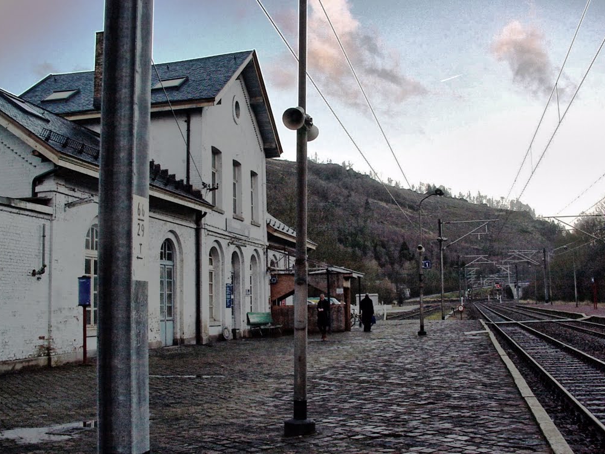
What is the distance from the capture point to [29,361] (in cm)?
1410

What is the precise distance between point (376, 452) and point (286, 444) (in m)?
1.02

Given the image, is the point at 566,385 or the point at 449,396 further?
the point at 566,385

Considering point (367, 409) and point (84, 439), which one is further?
point (367, 409)

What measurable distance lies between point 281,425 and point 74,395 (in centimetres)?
435

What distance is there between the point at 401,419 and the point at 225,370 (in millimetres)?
6887

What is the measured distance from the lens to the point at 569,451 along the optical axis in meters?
6.32

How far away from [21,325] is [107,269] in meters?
9.99

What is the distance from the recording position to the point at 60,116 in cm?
2181

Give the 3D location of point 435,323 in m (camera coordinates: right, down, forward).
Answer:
(7.19, 5.23, 36.33)

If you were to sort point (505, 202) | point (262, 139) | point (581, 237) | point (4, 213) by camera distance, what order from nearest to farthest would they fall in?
point (4, 213), point (262, 139), point (505, 202), point (581, 237)

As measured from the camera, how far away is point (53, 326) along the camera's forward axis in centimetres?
1480

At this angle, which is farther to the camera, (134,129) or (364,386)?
(364,386)

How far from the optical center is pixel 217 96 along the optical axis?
23.1 m

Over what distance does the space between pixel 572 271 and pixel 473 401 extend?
64.2m

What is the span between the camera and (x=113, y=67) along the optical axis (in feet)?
17.2

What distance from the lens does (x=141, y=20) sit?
549 centimetres

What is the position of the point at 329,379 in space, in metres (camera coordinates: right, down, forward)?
(0.50, 2.89, 12.73)

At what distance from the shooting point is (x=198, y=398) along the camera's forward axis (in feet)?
34.7

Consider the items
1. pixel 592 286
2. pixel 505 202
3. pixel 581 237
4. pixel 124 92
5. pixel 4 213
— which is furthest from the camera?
pixel 581 237

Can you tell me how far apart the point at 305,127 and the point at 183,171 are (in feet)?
51.3

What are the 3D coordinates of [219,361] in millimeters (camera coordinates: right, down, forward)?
(-2058, 3334, 16692)

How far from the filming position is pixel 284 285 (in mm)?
30518
